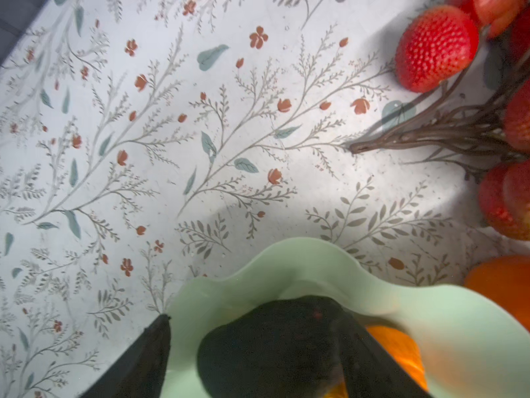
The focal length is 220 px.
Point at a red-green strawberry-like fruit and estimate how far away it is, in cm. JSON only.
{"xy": [437, 47], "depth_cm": 11.7}
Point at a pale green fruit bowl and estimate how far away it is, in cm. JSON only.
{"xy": [483, 357], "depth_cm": 9.6}
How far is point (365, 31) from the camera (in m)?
0.160
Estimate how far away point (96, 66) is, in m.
0.250
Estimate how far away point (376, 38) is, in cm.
15.8
